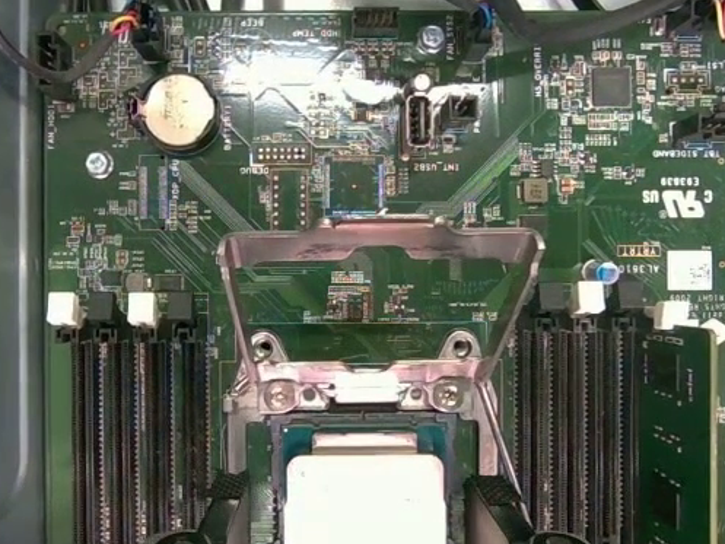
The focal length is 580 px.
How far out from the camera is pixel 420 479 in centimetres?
15.6

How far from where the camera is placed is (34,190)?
0.157 meters

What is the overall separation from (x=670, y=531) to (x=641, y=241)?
0.078m

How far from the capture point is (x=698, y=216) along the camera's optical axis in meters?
0.172

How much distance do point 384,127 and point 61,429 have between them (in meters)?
0.126

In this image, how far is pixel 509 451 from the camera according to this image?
0.167m

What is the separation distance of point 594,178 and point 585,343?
0.156 ft

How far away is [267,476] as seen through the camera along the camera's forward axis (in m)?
0.162

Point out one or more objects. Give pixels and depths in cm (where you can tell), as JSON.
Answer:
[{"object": "cpu", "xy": [365, 527], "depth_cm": 15.3}, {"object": "motherboard socket", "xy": [251, 499]}]

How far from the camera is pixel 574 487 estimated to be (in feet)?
0.546

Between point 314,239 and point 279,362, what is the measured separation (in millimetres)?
36

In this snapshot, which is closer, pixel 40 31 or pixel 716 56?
pixel 40 31

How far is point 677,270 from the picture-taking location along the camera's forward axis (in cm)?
17.1

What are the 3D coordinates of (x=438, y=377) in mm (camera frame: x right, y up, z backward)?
(21, -30, -164)

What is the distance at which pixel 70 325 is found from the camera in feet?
0.477

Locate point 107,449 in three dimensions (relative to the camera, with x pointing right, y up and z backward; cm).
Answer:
(-7.2, -5.0, -15.8)
